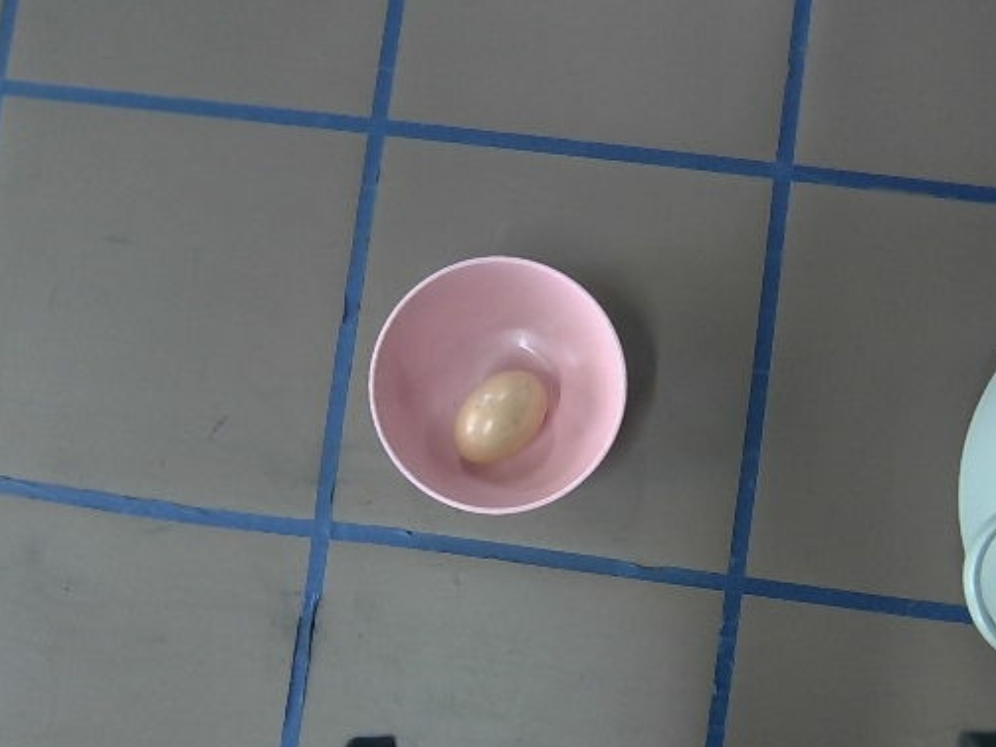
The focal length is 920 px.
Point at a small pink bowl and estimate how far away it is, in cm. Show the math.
Position in the image: (498, 314)
Edges: (406, 476), (588, 294)
Apparent size = √((588 − 406)² + (476 − 294)²) = 257 px
True size ≈ 13.5 cm
Depth = focal length × true size ÷ apparent size = 920 × 13.5 ÷ 257 = 48.3 cm
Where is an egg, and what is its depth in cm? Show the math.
Position in the image: (501, 415)
Edges: (461, 456), (538, 379)
Apparent size = √((538 − 461)² + (456 − 379)²) = 109 px
True size ≈ 6.0 cm
Depth = focal length × true size ÷ apparent size = 920 × 6.0 ÷ 109 = 50.6 cm
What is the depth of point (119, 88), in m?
0.552
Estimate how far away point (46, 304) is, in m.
0.547
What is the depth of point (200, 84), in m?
0.549
